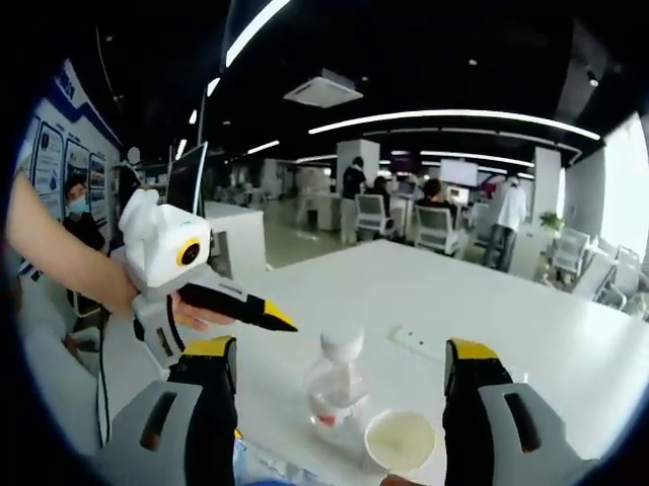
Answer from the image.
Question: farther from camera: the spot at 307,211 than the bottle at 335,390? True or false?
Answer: True

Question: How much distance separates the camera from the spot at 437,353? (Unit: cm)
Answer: 33.0 cm

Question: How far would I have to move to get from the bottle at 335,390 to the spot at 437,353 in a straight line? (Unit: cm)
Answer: 27.5 cm

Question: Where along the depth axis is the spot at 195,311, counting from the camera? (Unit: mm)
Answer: 185 mm

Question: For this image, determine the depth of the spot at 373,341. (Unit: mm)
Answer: 375 mm

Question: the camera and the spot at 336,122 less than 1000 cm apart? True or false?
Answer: True

